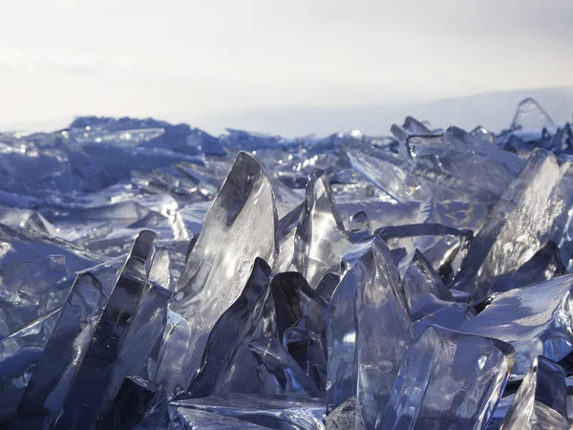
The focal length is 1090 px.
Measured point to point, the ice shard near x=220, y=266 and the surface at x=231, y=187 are 0.2 metres apart.
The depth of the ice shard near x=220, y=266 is 2.4 metres.
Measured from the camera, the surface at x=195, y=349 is 2.2 metres away.
